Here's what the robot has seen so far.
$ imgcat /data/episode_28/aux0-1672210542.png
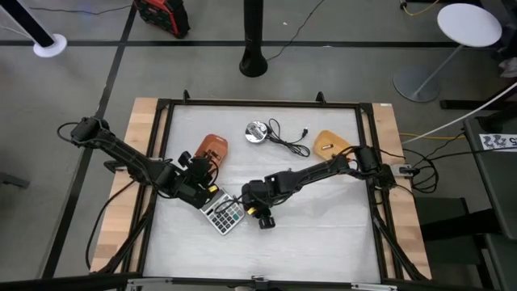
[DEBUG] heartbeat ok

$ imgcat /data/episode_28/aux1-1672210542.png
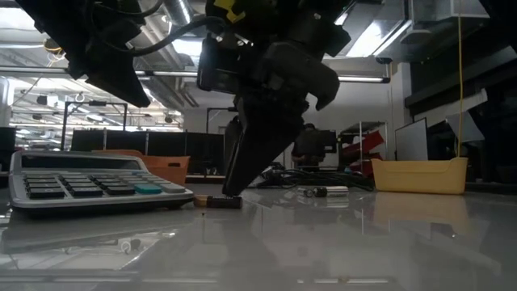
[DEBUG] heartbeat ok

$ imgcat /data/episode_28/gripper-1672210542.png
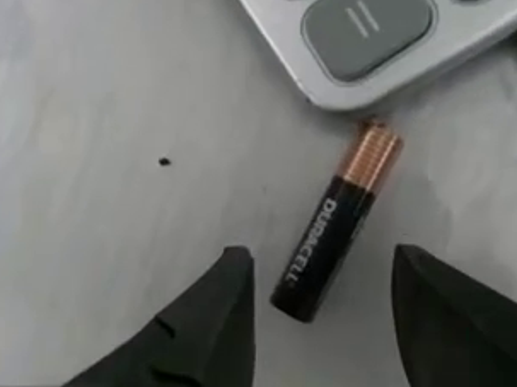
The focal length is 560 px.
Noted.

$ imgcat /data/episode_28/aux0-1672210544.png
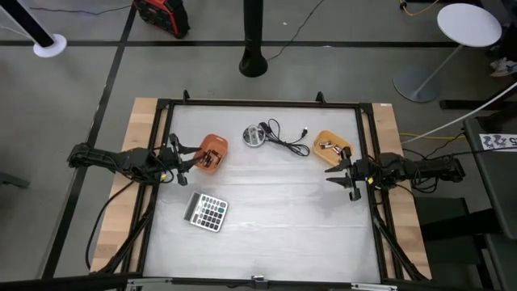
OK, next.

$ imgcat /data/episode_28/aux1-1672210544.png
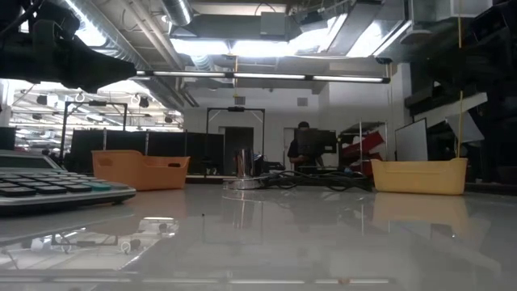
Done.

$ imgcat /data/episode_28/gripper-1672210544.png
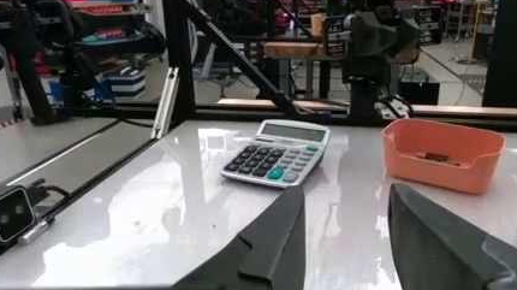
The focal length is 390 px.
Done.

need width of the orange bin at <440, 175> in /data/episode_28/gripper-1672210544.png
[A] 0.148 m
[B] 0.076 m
A
